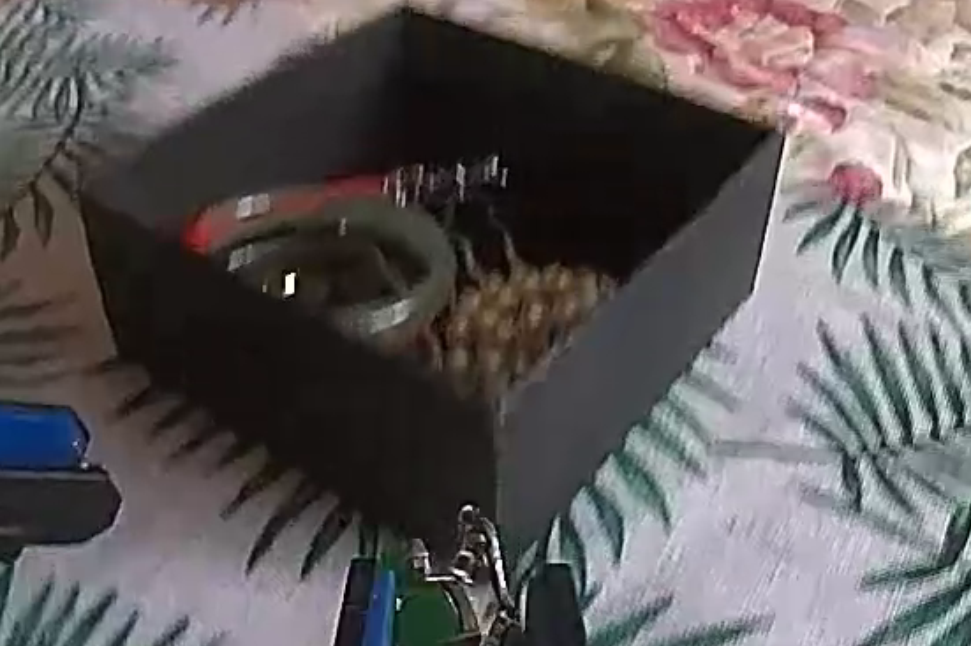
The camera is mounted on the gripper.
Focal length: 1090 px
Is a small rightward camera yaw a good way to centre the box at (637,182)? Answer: Yes.
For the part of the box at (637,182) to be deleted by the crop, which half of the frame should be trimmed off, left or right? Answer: Right.
